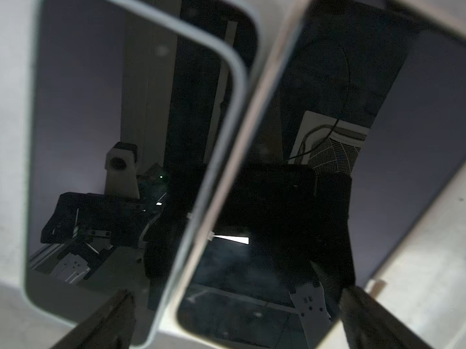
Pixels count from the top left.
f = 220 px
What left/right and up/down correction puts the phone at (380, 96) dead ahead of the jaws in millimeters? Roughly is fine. 54 mm to the right and 76 mm up
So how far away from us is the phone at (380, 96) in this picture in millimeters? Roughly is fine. ~83 mm
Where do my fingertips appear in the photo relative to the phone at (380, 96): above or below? below
